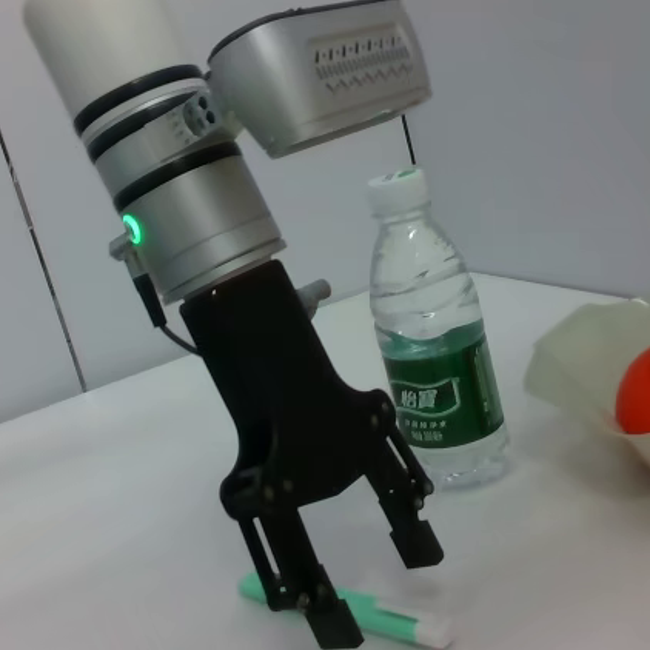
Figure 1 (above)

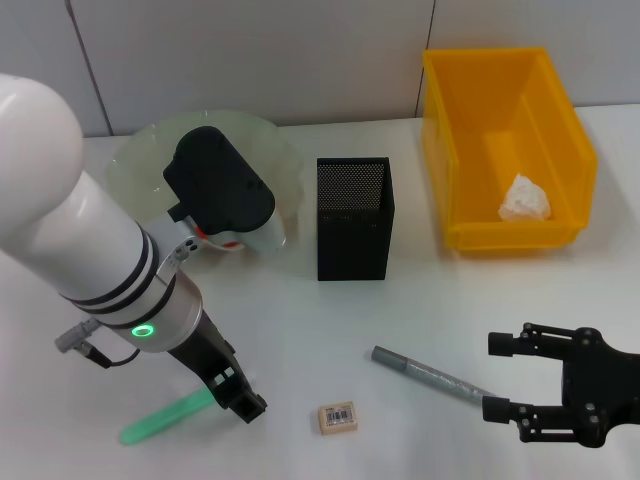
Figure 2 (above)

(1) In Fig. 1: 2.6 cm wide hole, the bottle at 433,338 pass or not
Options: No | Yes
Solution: No
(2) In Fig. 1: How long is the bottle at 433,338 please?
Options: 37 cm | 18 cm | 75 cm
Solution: 18 cm
